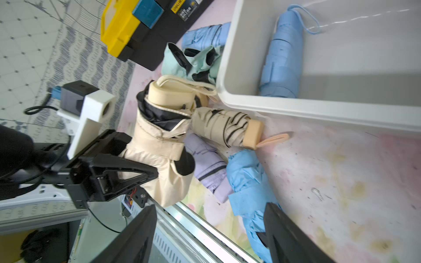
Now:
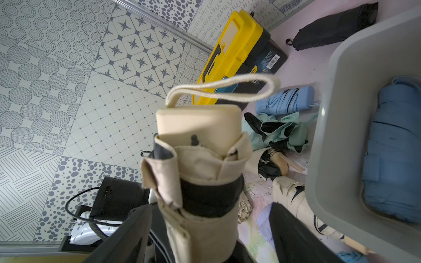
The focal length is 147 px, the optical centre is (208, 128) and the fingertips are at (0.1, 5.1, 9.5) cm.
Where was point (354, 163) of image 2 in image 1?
[256, 74]
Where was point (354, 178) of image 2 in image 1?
[254, 86]
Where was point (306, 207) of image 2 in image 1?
[218, 124]
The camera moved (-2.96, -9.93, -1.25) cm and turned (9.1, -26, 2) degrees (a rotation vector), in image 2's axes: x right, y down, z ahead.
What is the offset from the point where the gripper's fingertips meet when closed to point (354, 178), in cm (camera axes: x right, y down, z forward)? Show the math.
Match in image 1: (254, 86)
Lens distortion: small, but non-square pixels can throw off triangulation
Depth ≈ 20.9 cm
Right of the camera ≈ 20.8 cm
Down from the camera ≈ 6.6 cm
Offset = (right, down, depth) − fingertips = (20.8, 6.6, 20.9) − (0.1, 5.1, 9.5) = (20.7, 1.5, 11.4) cm
Is that point where the fingertips would close? no
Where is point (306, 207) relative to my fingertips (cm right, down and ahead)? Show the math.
Match in image 1: (218, 124)
Lens distortion: small, but non-square pixels can throw off triangulation
Depth ≈ 26.8 cm
Right of the camera ≈ 17.8 cm
Down from the camera ≈ 13.4 cm
Offset = (right, down, depth) − fingertips = (17.8, 13.4, 26.8) − (0.1, 5.1, 9.5) = (17.7, 8.3, 17.3) cm
Is that point where the fingertips would close? no
